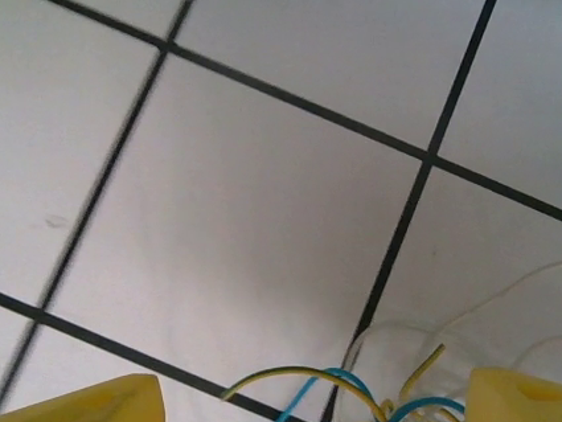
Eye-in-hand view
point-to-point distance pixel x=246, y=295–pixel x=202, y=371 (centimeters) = 2.8
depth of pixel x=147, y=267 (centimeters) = 17.5
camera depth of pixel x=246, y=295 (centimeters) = 17.5
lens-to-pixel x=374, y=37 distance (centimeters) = 18.4
